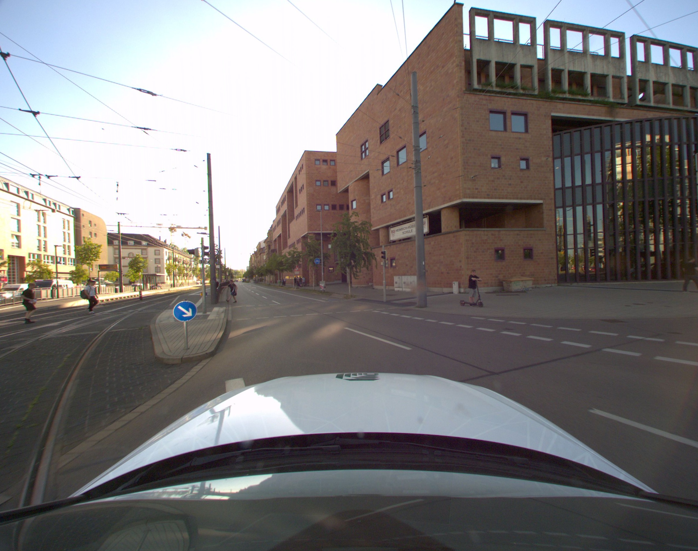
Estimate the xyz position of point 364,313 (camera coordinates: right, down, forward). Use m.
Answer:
(0.48, 1.80, 11.96)

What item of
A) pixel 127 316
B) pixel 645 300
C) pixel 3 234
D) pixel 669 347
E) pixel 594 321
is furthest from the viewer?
pixel 3 234

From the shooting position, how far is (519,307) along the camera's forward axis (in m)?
11.5

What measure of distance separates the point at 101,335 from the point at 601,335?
47.3ft

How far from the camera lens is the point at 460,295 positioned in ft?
59.8

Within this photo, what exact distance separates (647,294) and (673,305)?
15.0 ft

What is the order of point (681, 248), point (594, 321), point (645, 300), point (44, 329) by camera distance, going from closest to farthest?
point (594, 321), point (44, 329), point (645, 300), point (681, 248)

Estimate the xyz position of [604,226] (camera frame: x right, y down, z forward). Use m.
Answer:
(18.40, -3.45, 19.17)

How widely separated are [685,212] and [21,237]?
85.7 meters

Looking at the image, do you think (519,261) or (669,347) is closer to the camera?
(669,347)

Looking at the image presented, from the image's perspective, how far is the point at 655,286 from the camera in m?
16.9

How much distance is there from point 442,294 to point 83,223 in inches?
3350

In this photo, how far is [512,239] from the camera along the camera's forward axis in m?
18.9

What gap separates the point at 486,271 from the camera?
18492 mm

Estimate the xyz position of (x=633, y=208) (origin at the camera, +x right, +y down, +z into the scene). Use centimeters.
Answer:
(2011, -463, 1881)

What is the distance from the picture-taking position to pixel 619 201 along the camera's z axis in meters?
19.0

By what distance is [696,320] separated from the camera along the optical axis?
25.0ft

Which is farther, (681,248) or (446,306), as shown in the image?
(681,248)

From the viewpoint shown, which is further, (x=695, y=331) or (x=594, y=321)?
(x=594, y=321)

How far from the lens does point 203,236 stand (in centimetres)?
1693

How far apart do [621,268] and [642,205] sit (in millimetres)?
6178

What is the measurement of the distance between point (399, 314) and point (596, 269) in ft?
59.3

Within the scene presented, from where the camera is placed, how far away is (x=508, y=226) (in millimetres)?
21679
